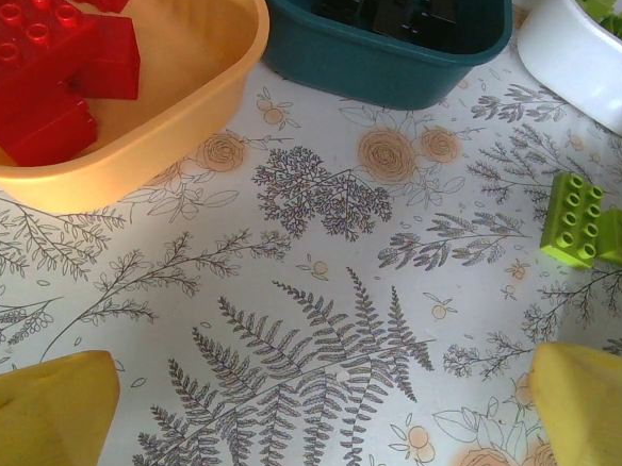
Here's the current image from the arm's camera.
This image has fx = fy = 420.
Question: Is the claim 'the orange bin located at [198, 13] is not on the right side of the photo' correct?
Answer: yes

Question: If the image were rotated by two quarter turns, would the orange bin located at [198, 13] sit on the right or left?
Answer: right

